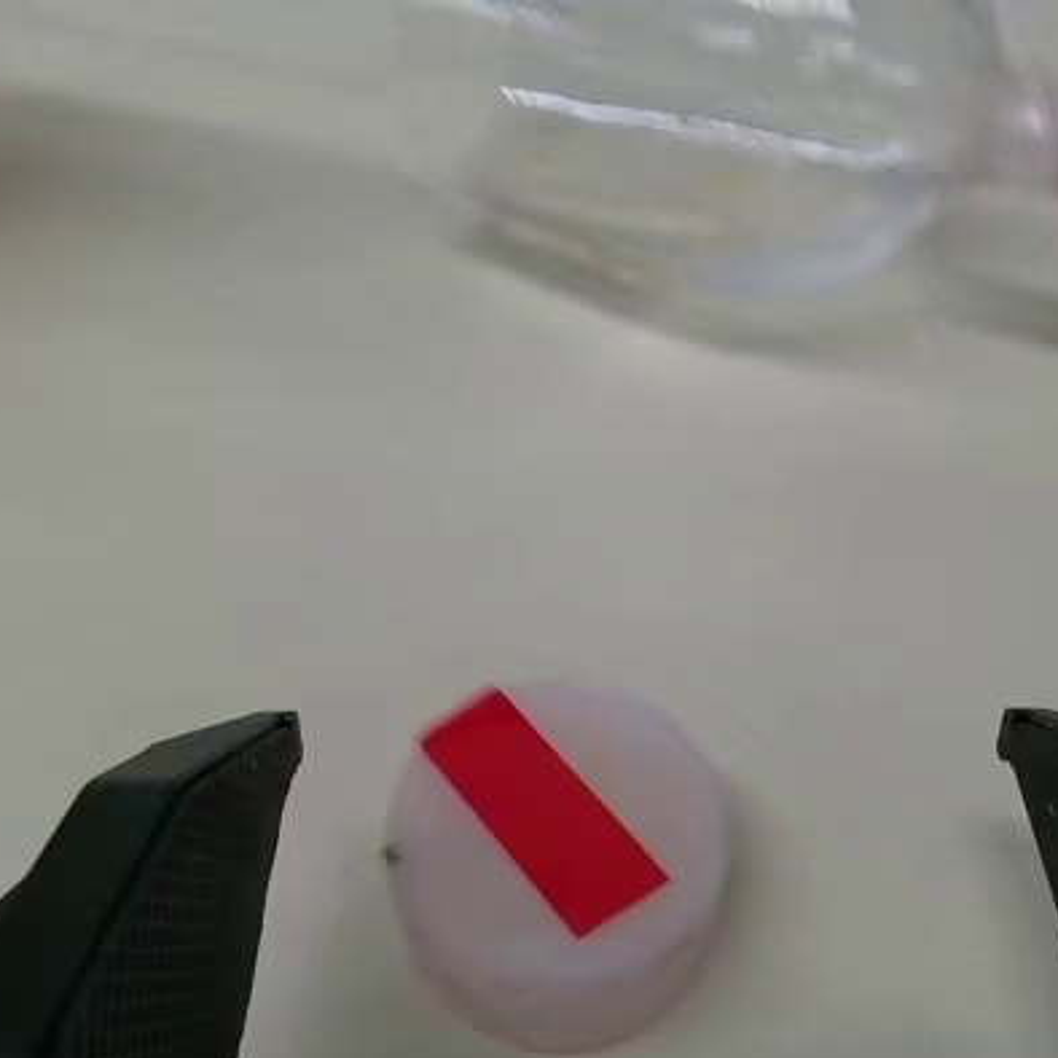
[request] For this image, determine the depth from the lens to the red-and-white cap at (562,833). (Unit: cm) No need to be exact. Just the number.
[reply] 11
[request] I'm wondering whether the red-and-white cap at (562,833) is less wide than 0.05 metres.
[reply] Yes
